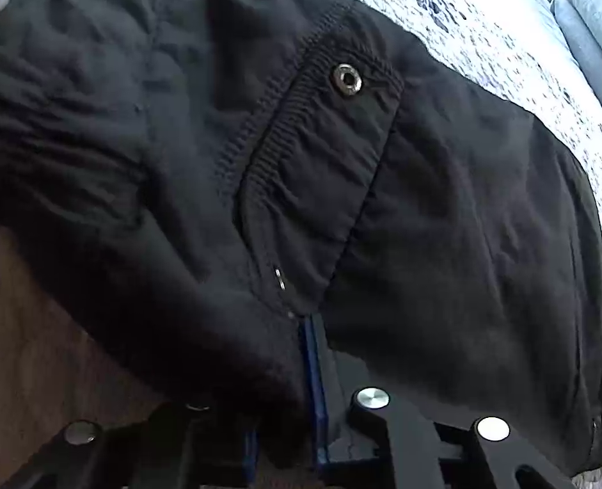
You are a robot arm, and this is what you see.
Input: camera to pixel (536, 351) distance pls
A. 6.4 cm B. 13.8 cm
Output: B. 13.8 cm
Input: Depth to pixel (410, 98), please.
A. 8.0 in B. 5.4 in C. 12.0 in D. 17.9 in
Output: B. 5.4 in
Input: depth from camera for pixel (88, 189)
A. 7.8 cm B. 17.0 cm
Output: A. 7.8 cm
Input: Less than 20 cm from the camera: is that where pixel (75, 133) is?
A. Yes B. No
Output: A. Yes
